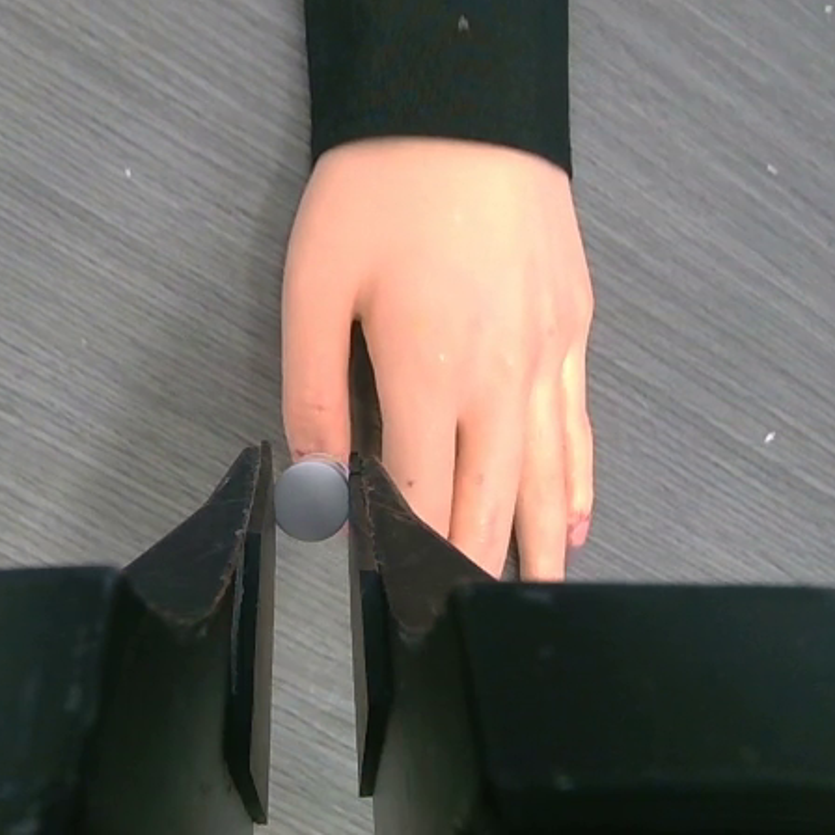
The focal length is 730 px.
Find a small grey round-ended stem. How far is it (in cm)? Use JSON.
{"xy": [314, 489], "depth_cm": 13.9}
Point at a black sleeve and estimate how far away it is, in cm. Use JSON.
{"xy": [437, 38], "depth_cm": 17.2}
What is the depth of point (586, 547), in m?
0.224
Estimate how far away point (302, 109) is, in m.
0.213
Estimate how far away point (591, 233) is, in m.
0.229
